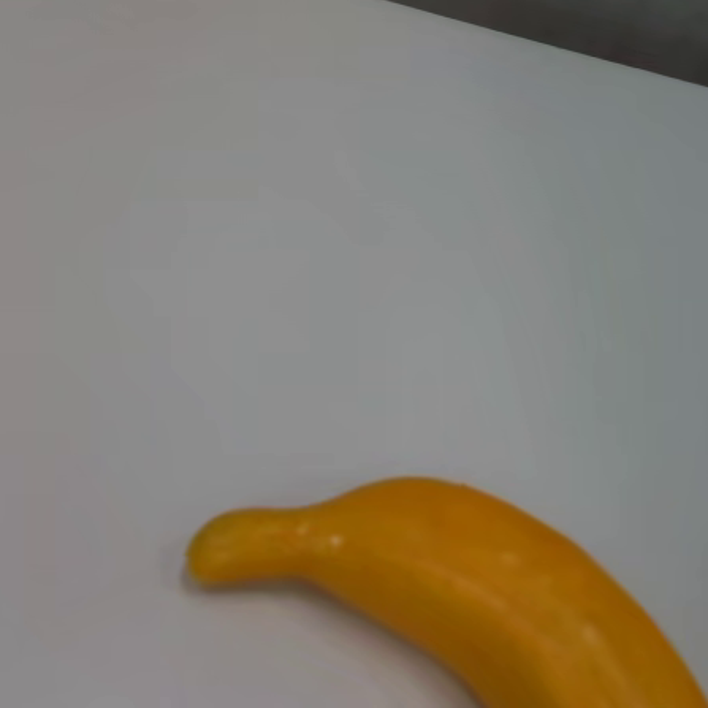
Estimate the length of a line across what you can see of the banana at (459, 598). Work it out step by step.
True span: about 3.9 cm
Edges: (435, 656), (502, 500)
Apparent span = sqrt((502 - 435)^2 + (656 - 500)^2) = 170 px
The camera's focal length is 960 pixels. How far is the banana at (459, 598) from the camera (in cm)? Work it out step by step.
Depth = focal length * true span / apparent span = 960 * 3.9 / 170 = 22.0 cm
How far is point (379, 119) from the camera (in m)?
0.385
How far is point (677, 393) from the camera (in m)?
0.328
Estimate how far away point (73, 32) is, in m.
0.357
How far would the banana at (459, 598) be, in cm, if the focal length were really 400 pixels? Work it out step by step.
Depth = focal length * true span / apparent span = 400 * 3.9 / 170 = 9.2 cm
